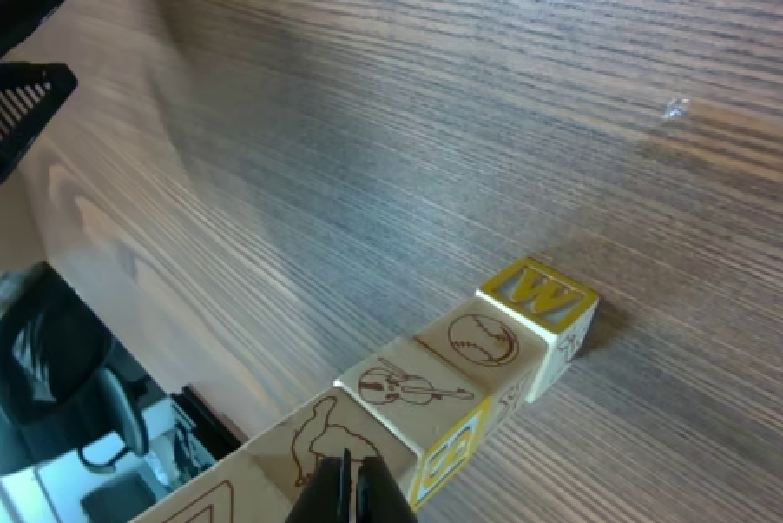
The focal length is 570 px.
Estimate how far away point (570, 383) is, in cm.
20.3
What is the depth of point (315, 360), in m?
0.333
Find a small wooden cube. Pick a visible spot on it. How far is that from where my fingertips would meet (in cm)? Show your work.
Where the fingertips would meet: pixel (351, 483), depth ≈ 9.5 cm
Small wooden cube: pixel (424, 400), depth ≈ 14.2 cm
Ahead = object depth - fingertip depth = 14.2 - 9.5 = 4.7 cm
Right of the fingertips ≈ 1.8 cm
Down from the fingertips ≈ -0.4 cm
Straight-line distance = √(ahead² + right² + down²) = √(4.7² + 1.8² + (-0.4)²) = 5.0 cm
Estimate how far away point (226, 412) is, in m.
0.482
